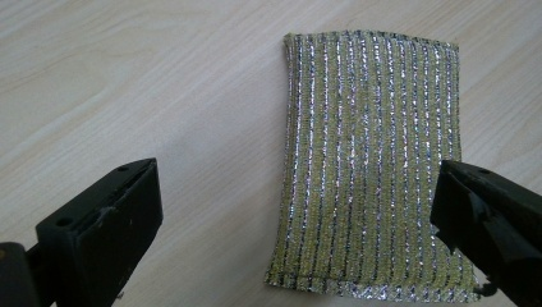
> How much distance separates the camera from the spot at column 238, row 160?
14.6 cm.
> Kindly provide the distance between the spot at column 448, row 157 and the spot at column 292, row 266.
9.9 cm.
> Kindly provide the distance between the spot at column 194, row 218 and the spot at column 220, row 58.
8.9 cm.
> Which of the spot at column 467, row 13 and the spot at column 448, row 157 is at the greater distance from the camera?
The spot at column 467, row 13.
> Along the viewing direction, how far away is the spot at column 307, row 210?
14.0 cm.
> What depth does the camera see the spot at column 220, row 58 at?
15.8 cm.
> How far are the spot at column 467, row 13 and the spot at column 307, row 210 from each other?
15.4 cm.
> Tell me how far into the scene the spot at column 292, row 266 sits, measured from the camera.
13.1 cm.
